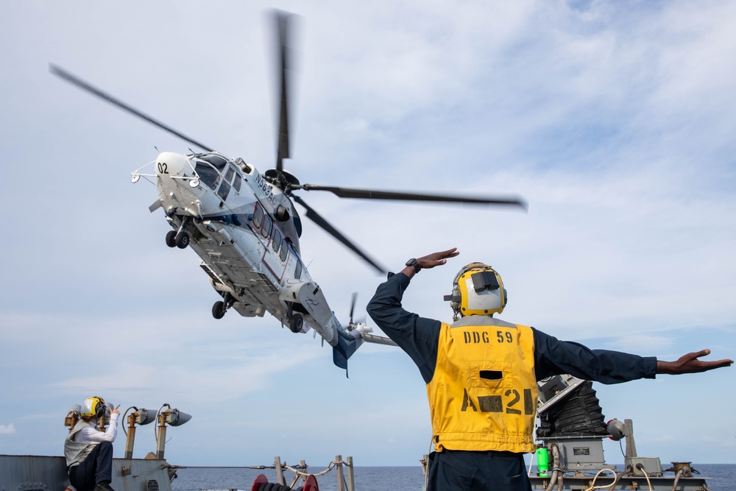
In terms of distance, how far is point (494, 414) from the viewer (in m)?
3.12

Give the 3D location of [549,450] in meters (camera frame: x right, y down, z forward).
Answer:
(3.09, 3.50, 10.36)

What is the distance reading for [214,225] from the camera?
43.8 feet

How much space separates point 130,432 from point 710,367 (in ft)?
26.6

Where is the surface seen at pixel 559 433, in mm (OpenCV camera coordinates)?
(3517, 3443, 11141)

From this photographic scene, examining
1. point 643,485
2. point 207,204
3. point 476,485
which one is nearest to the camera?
point 476,485

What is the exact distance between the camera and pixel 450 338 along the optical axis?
3.26m

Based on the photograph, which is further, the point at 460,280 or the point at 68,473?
the point at 68,473

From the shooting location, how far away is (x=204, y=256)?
14422 mm

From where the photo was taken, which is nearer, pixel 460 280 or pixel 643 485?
pixel 460 280

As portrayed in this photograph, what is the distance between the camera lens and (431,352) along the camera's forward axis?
328 cm

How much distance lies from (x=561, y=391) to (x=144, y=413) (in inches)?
283

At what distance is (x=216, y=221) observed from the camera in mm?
13406

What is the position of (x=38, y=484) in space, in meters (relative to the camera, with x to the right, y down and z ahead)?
(-3.89, 2.81, 7.17)

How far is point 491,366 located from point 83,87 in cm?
1260

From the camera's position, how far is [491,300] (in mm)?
3449

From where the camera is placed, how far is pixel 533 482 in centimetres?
994

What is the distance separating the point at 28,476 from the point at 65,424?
28.0 inches

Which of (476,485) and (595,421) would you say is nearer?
(476,485)

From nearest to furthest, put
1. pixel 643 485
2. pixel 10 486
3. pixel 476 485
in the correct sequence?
pixel 476 485 < pixel 10 486 < pixel 643 485

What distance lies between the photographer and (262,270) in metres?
14.7

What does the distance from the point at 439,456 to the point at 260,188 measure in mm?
12774

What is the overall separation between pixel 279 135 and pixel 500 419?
12.8 m
